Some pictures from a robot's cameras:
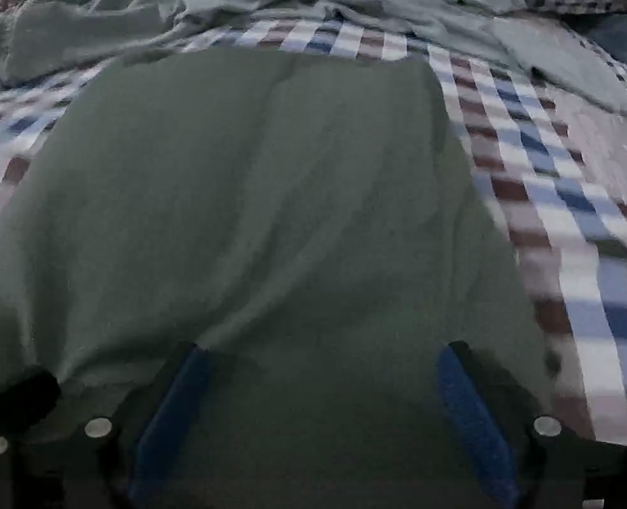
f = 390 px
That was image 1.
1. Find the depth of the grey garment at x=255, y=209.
15.4 centimeters
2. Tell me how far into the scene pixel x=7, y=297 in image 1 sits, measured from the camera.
12.3 centimeters
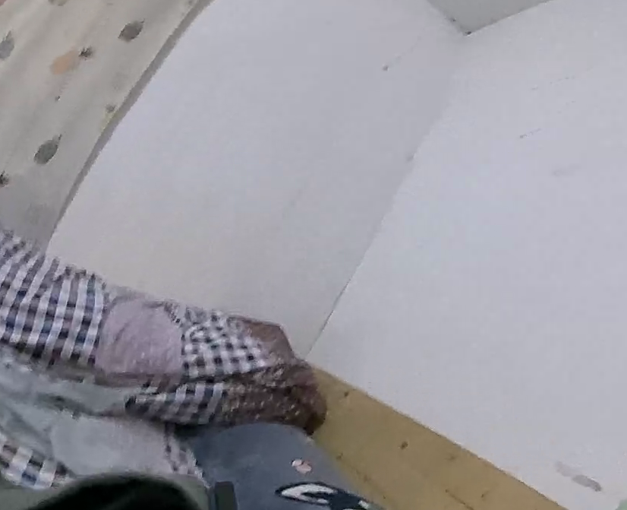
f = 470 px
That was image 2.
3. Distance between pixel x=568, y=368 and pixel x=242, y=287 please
118.0 centimeters
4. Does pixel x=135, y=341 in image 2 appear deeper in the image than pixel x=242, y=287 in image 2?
no
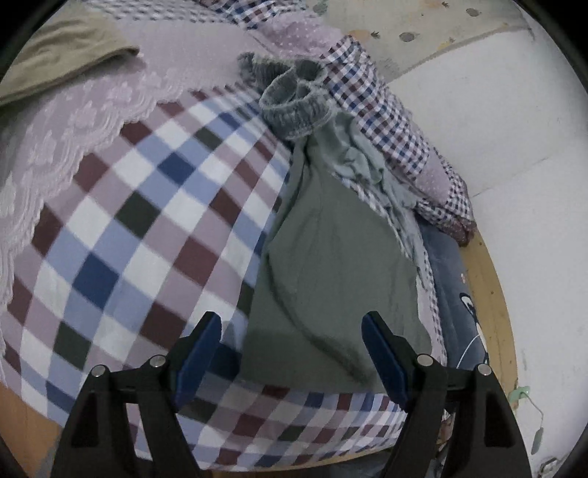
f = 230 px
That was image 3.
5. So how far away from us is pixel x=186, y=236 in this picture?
13.5 centimeters
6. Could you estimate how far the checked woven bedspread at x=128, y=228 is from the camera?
11.0 centimeters
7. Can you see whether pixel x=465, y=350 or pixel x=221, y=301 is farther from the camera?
pixel x=465, y=350
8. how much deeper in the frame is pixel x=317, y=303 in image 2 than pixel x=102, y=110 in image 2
31.7 centimeters
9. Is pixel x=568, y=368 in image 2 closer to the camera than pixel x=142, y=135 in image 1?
no
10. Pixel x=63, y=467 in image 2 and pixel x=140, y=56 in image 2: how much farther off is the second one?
97.1 centimeters
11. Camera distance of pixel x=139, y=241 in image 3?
11.3 centimeters
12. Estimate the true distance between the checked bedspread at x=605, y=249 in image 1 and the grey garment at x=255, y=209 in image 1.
18.2 centimeters
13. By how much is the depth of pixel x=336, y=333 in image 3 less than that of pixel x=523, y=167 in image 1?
3.8 centimeters
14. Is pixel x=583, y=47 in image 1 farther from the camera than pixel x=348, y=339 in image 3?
yes
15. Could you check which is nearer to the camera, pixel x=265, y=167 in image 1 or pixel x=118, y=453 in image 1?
pixel x=118, y=453 in image 1
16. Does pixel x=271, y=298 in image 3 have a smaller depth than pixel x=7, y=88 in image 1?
yes
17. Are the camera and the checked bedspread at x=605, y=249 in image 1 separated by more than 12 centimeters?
yes
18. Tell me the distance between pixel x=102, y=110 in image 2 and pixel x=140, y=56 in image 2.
26.9 centimeters
